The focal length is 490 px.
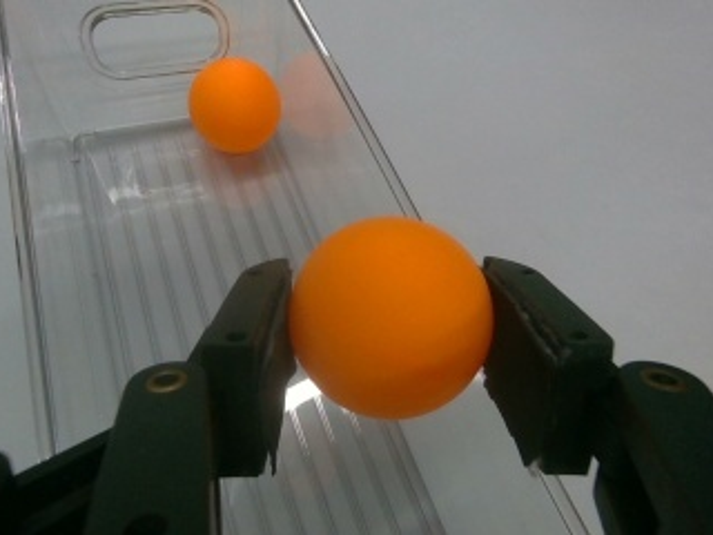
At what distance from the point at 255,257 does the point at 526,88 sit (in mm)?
201

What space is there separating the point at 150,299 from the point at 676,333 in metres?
0.234

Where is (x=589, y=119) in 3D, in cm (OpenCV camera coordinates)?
(13.9, -8.9, 29.3)

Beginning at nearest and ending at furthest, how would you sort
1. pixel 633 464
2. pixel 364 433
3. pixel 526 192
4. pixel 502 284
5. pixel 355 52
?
pixel 633 464 < pixel 502 284 < pixel 364 433 < pixel 526 192 < pixel 355 52

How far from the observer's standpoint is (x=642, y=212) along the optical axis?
0.263 m

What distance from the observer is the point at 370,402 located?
0.084m

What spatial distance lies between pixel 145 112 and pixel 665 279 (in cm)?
26.6

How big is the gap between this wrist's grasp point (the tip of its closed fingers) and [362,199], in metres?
0.124

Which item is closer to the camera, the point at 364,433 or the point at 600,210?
the point at 364,433

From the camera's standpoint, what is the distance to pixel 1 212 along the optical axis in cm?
19.2

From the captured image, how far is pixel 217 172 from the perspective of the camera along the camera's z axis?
222mm

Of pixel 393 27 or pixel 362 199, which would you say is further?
pixel 393 27

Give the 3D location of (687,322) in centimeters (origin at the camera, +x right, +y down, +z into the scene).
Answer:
(15.6, 2.6, 23.3)

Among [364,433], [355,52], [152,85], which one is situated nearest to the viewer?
[364,433]

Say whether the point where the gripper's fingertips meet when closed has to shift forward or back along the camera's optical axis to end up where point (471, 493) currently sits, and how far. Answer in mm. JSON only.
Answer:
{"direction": "forward", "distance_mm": 62}

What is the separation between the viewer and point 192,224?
0.677 ft

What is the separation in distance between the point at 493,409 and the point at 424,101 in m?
0.170

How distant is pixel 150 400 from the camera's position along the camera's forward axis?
2.54 inches

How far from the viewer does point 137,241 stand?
0.198 meters

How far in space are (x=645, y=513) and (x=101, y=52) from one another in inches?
11.23

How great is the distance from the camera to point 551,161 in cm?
26.9

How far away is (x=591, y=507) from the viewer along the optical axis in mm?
182

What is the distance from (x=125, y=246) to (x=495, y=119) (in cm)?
20.6

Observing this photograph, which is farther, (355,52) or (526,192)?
(355,52)

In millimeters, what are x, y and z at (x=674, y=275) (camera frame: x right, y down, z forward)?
(158, 4, 246)

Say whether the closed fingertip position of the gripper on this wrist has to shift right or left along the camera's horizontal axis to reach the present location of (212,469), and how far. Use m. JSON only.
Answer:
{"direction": "left", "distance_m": 0.023}

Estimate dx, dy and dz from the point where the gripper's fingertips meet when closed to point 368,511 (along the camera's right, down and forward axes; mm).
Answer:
(-1, 77, 53)
